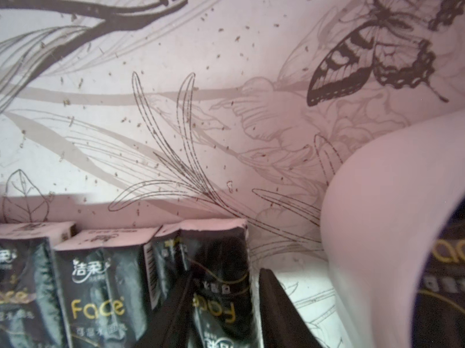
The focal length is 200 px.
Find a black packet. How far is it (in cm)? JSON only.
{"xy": [106, 265], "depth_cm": 9.1}
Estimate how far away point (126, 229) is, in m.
0.113
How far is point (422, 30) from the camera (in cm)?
9.2
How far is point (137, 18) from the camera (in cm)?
10.0
